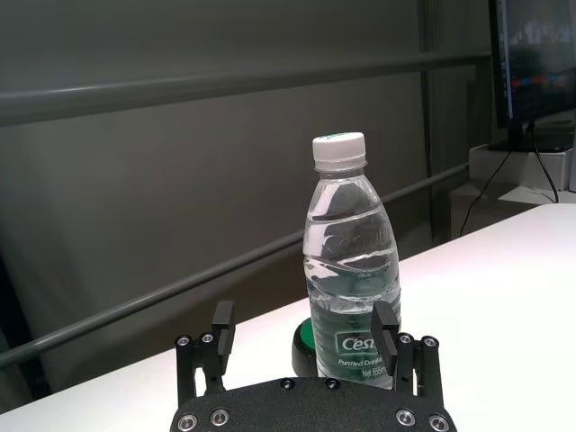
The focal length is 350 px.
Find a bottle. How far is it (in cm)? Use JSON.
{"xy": [351, 260], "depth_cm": 22.0}
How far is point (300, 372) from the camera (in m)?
0.33
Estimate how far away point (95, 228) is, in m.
0.73
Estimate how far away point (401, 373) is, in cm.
13.2
